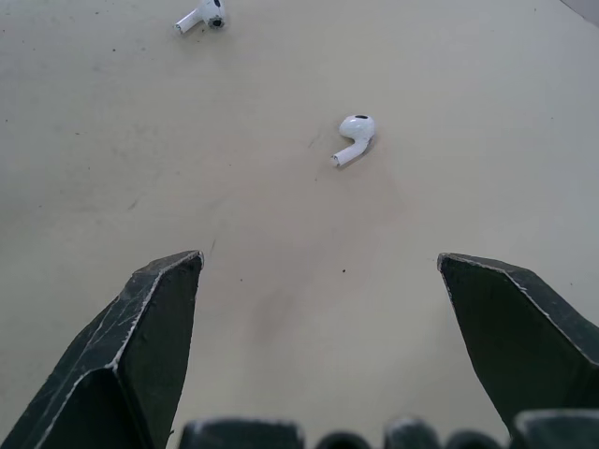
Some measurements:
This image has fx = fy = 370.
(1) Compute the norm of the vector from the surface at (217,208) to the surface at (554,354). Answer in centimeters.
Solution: 12.8 centimeters
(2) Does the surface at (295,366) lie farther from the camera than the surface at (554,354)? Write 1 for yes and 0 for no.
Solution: 1
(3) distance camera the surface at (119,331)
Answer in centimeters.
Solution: 6.2 centimeters
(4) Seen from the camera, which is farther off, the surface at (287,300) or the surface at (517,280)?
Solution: the surface at (287,300)
